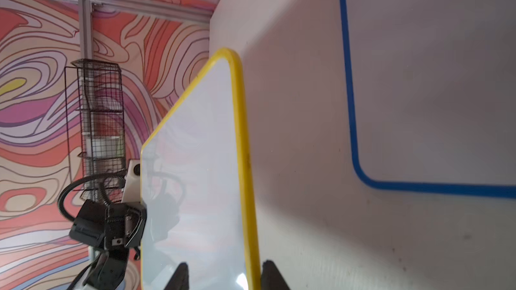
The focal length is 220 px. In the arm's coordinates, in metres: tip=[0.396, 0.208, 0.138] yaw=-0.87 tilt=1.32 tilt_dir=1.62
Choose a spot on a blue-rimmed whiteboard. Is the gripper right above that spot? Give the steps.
Blue-rimmed whiteboard: at (447, 74)
Going straight down, the gripper lands at: (244, 272)
Gap right in the image ≈ 0.028 m
Gap up in the image ≈ 0.093 m
Image right, in the arm's axes = (cos(yaw), sin(yaw)) = (cos(-0.87), sin(-0.87)) = (0.645, -0.764)
Image up, in the arm's axes = (-sin(yaw), cos(yaw)) = (0.764, 0.645)
Move = gap right * image right + gap up * image up = 0.028 * (0.645, -0.764) + 0.093 * (0.764, 0.645) = (0.089, 0.039) m
Goal = tip + move = (0.396, 0.208) + (0.089, 0.039) = (0.485, 0.247) m
Distance to move = sqrt(0.089^2 + 0.039^2) = 0.097 m
Lined up (within 0.02 m)? 0.097 >= 0.02, so no
